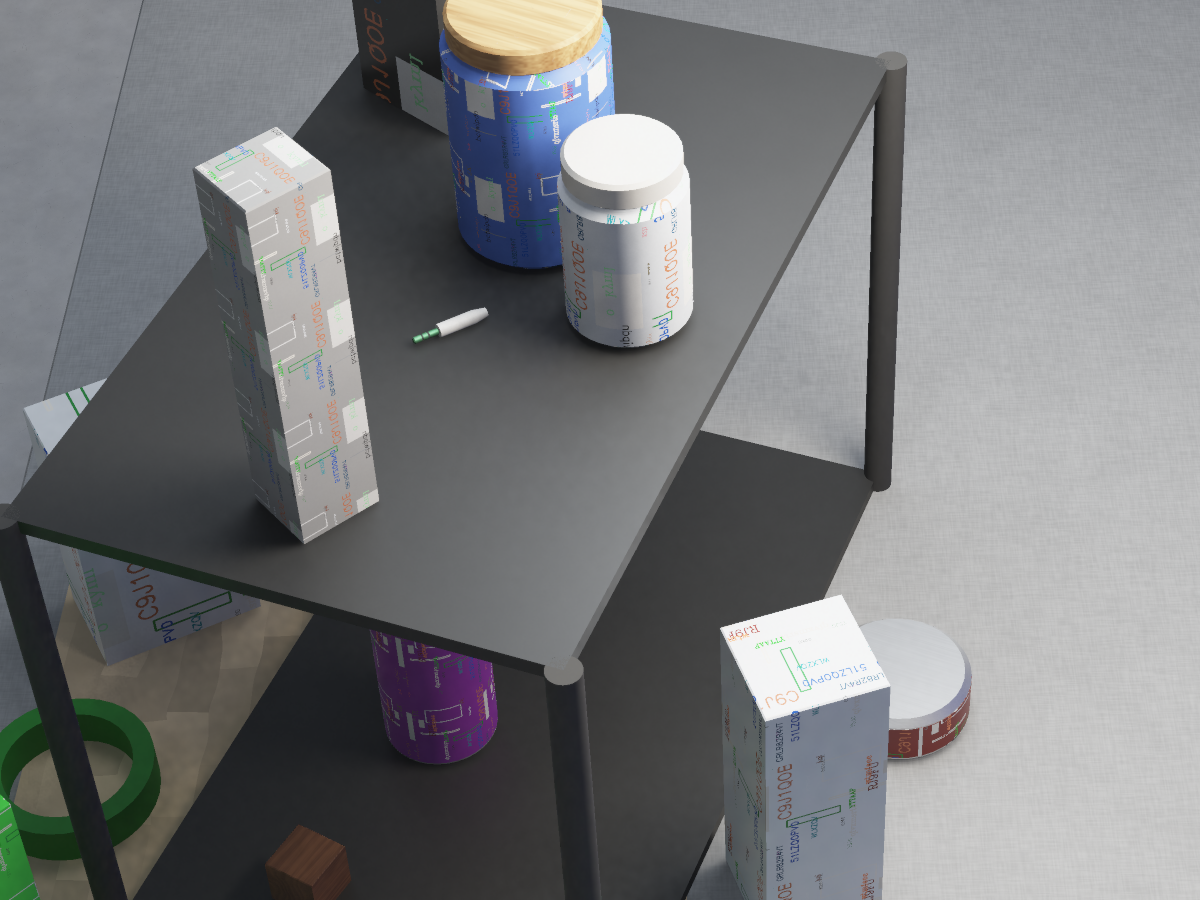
What distance is the box at [804, 755] from the camera at, in metres?
Answer:
1.36 metres
How much is the distance from the box at [804, 755] to the cube at [308, 867], in metres?
Answer:
0.29 metres
how far away is the cube at [308, 867] from the camera in this shot
(Unit: metres)
Answer:
1.47 metres
How far from the camera would you say the jar at [625, 231] is, in metres?
Answer:
1.28 metres
how far away is pixel [645, 132] from the camera in this shot
(Unit: metres)
Answer:
1.29 metres
Which has the larger distance to the camera, the plug at [453, 324] or pixel [297, 713]?
Answer:
pixel [297, 713]
Determine whether pixel [933, 26] or pixel [323, 125] is closer to the camera.
Answer:
pixel [323, 125]
